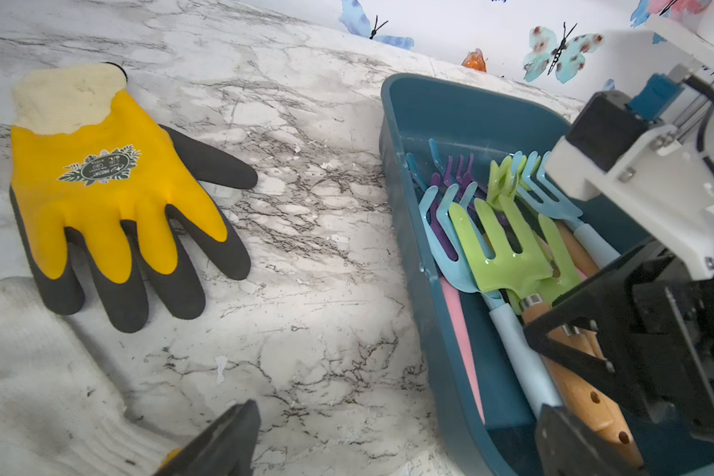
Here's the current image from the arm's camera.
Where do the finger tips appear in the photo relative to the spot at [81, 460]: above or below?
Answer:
above
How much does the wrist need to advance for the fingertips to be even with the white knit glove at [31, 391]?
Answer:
43 millimeters
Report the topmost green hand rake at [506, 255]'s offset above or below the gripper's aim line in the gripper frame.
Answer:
down: 44 millimeters
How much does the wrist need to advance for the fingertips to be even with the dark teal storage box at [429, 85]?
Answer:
306 millimeters
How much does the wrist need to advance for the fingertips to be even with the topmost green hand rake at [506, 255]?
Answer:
170 millimeters
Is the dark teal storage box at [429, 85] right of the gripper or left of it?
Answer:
right
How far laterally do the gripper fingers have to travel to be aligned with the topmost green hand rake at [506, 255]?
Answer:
right: 93 millimeters
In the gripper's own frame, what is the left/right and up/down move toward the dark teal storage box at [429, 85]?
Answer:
right: 36 millimeters, then up: 75 millimeters
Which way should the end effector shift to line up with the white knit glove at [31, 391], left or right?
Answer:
left
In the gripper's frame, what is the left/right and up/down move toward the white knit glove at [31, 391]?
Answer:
left: 178 millimeters, then down: 42 millimeters
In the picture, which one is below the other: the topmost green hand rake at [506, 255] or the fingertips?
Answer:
the fingertips
